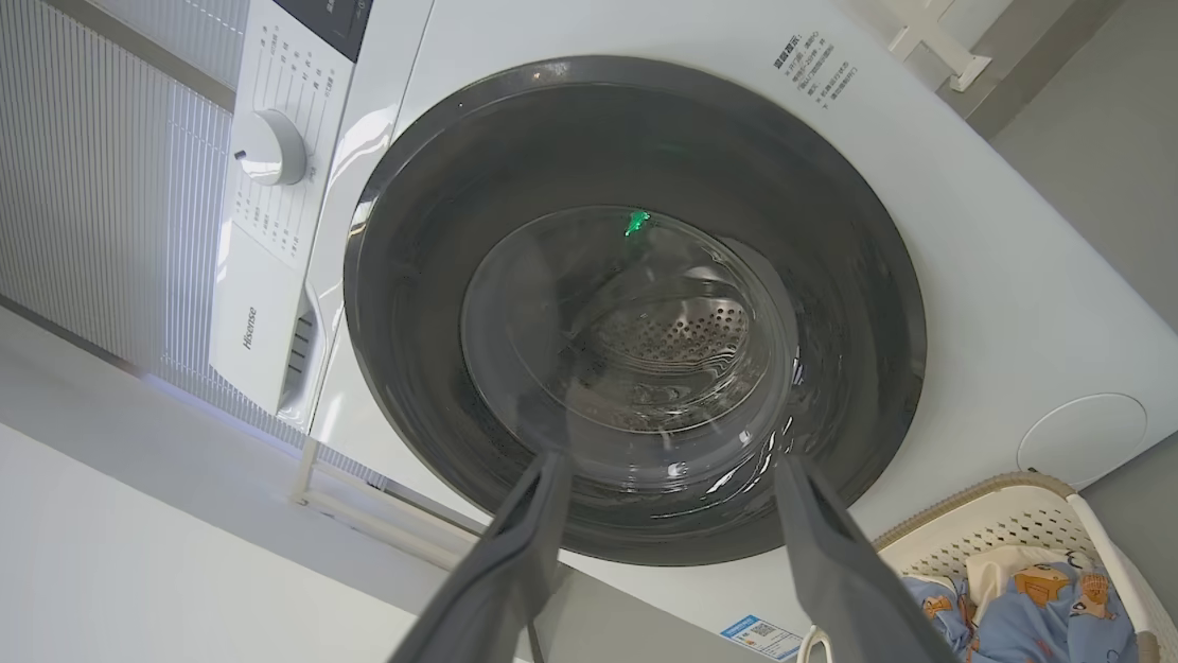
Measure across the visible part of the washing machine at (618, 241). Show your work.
Actual span: about 79.0 cm
Edges: (241, 68), (1111, 469)
Span in pixels = sqrt((1111 - 241)^2 + (469 - 68)^2) = 958 px
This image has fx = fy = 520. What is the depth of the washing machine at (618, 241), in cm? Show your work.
Depth = focal length * actual span / span in pixels = 520 * 79.0 / 958 = 42.9 cm
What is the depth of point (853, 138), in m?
0.336
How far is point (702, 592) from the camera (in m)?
0.631
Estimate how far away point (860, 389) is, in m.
0.404
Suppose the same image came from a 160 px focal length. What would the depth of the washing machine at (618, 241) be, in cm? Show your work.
Depth = focal length * actual span / span in pixels = 160 * 79.0 / 958 = 13.2 cm
